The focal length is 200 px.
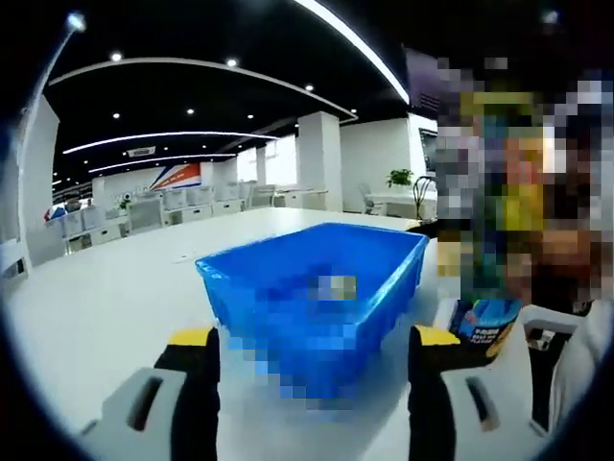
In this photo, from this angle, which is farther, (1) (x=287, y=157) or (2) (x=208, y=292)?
(1) (x=287, y=157)

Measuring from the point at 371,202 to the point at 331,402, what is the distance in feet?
8.168

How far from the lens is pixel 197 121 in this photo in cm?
364.5

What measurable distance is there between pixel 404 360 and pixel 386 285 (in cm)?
7.7

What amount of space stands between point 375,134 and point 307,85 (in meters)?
2.197

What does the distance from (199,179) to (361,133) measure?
16.800ft

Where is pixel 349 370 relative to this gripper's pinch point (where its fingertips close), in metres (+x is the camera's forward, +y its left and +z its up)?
(-0.012, -0.027, -0.041)

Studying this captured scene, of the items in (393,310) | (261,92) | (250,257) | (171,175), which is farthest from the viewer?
(171,175)

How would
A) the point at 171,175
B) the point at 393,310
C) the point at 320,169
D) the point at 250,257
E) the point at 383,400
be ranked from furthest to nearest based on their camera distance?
the point at 171,175
the point at 320,169
the point at 250,257
the point at 393,310
the point at 383,400

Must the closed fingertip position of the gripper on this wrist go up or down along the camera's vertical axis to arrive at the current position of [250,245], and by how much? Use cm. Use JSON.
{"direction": "up", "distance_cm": 3.8}

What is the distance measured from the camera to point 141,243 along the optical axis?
1.727ft

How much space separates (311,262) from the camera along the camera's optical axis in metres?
0.300

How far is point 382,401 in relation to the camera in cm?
10.0

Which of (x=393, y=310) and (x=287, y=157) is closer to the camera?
(x=393, y=310)

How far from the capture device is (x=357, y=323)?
9.4cm

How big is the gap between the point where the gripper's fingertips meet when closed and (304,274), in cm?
16.5

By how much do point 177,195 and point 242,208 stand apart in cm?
92.9

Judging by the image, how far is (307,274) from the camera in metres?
0.292

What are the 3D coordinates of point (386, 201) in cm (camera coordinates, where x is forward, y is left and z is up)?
(219.9, -83.3, 37.8)

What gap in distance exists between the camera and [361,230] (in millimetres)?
295

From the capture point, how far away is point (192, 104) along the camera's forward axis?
2834 mm

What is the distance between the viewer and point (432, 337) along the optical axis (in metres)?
0.079

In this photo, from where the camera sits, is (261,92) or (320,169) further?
(320,169)

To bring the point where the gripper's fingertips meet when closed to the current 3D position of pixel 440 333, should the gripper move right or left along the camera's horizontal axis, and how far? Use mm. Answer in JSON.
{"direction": "right", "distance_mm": 68}

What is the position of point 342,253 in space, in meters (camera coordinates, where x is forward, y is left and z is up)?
(0.324, -0.046, -0.030)

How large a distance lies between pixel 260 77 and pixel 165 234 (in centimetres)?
295.0

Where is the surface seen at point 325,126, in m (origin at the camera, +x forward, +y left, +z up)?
(4.027, -0.269, 2.386)
